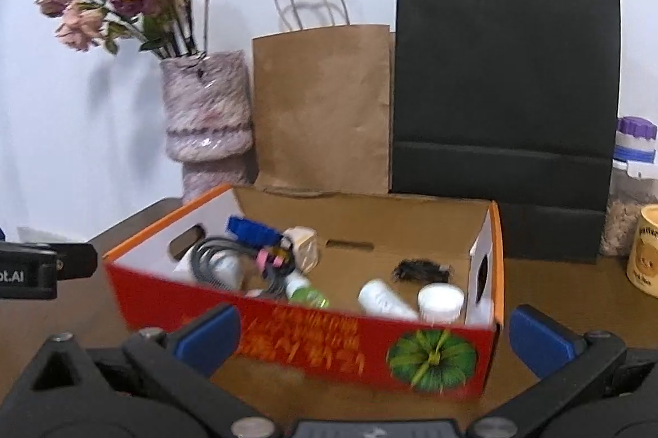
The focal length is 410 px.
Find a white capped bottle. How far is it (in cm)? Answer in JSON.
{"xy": [387, 300], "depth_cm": 34.0}
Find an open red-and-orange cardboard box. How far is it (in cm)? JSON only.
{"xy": [319, 342], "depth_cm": 26.8}
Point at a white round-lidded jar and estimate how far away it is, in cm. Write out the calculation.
Pixel: (440, 300)
Opposite edges: (417, 303), (464, 303)
Apparent size = 464 - 417 = 47 px
Real size ~ 4.1 cm
Distance = focal length * real size / apparent size = 410 * 4.1 / 47 = 35.8 cm
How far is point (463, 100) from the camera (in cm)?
43.0
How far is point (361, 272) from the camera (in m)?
0.44
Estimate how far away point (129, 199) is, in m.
0.75
